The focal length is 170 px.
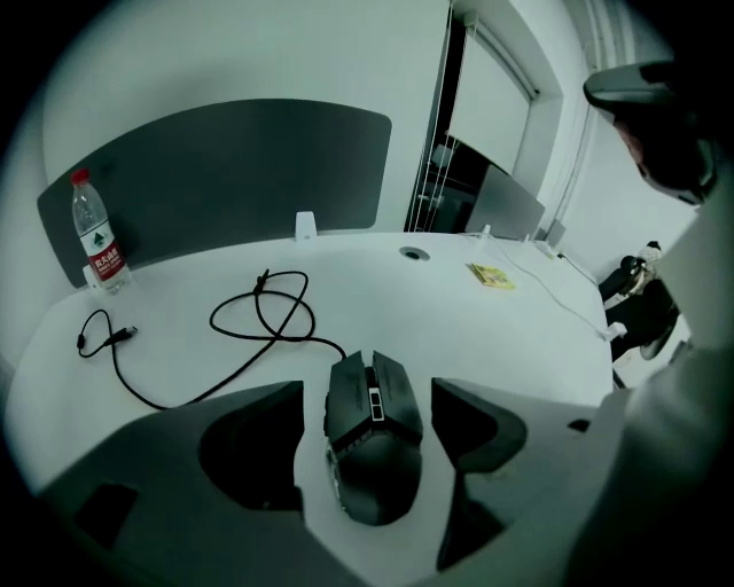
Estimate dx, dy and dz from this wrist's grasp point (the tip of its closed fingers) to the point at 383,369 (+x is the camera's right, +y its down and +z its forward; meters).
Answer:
(0.002, 0.005, 0.019)

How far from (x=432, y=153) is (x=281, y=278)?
0.728 m

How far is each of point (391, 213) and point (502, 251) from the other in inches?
16.77

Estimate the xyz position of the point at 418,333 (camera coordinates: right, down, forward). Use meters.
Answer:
(0.055, 0.044, 0.194)

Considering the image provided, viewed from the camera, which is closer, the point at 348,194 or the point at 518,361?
the point at 518,361

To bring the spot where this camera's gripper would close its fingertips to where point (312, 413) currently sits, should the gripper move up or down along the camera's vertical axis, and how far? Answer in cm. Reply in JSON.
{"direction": "down", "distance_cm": 3.9}

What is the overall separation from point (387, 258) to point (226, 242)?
313mm

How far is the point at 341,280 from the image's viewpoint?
0.249 meters

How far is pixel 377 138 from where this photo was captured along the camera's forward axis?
0.254 metres

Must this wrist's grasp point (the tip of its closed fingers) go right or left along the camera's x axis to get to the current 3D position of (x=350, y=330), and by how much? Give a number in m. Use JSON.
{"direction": "left", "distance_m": 0.030}

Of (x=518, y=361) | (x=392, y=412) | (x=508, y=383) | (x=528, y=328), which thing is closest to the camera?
(x=392, y=412)

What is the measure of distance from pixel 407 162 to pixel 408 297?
51.7cm

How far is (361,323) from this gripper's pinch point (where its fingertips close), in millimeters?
88

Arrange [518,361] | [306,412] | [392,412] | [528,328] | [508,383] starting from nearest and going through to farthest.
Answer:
[392,412], [306,412], [508,383], [518,361], [528,328]

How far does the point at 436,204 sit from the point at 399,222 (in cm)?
25.3

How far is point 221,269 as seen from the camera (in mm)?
225

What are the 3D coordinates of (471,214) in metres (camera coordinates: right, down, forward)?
(0.334, -0.264, 0.490)

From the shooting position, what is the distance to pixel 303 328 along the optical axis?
0.176 metres

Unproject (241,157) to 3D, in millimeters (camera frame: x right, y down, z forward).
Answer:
(-201, -215, 188)

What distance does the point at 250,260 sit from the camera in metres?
0.253

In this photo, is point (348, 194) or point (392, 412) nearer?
point (392, 412)

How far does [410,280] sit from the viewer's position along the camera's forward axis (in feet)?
0.905

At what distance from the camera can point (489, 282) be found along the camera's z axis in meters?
0.309

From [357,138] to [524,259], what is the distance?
688 mm

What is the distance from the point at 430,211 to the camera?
0.723m

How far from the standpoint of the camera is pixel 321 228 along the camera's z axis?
333 mm

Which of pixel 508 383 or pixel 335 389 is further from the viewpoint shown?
pixel 508 383
